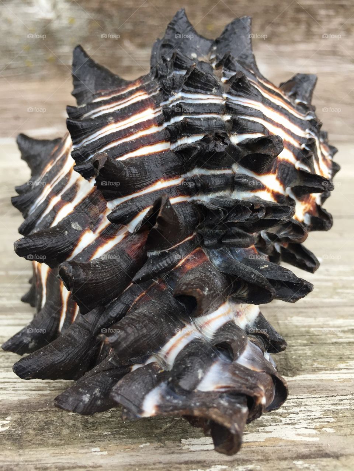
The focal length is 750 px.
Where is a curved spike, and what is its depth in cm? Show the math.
Pixel: (91, 77)
Endpoints: (72, 61), (106, 90)
Apparent size = sqrt((106 - 72)^2 + (90 - 61)^2) = 45 px
Actual size: about 1.1 cm
Depth = focal length * actual size / apparent size = 750 * 1.1 / 45 = 18.3 cm
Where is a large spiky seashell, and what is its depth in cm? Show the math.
Pixel: (171, 234)
Endpoints: (131, 415), (234, 20)
Apparent size = sqrt((234 - 131)^2 + (415 - 20)^2) = 408 px
Actual size: about 8.5 cm
Depth = focal length * actual size / apparent size = 750 * 8.5 / 408 = 15.6 cm
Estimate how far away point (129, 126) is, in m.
0.16
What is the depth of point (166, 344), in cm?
14.4
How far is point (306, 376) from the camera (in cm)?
17.0
